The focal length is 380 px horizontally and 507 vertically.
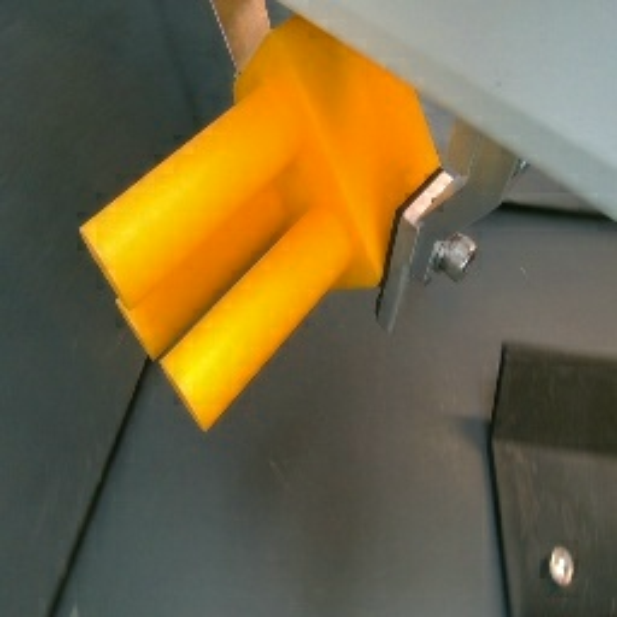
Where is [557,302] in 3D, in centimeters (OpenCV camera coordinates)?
(17.4, -0.4, 25.3)

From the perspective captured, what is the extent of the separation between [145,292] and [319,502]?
13.7 centimetres

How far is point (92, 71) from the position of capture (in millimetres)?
247

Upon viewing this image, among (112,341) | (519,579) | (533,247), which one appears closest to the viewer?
(519,579)

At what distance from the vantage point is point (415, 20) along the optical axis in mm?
66

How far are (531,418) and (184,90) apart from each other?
30.2cm

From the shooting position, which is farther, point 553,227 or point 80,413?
point 553,227

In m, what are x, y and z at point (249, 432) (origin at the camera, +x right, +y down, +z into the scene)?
(-0.030, 0.052, 0.217)

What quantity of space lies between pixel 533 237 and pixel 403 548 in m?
0.204

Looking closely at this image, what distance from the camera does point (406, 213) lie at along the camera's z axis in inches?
4.21

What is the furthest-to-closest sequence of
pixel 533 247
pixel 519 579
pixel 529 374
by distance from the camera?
pixel 533 247 > pixel 529 374 > pixel 519 579

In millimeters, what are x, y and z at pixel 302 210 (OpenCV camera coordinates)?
(0, -25, 125)

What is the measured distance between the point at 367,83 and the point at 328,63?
1.4cm

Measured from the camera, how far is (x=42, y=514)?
17.7 centimetres

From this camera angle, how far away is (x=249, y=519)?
0.639 ft

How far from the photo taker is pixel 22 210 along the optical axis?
0.199 m

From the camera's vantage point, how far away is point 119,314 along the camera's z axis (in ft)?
0.740

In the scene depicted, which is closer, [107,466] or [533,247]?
[107,466]

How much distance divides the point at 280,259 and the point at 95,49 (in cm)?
22.8

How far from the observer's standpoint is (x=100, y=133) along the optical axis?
24.2cm

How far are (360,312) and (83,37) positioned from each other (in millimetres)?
229

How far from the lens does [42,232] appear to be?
8.01 inches

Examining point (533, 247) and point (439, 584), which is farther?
point (533, 247)
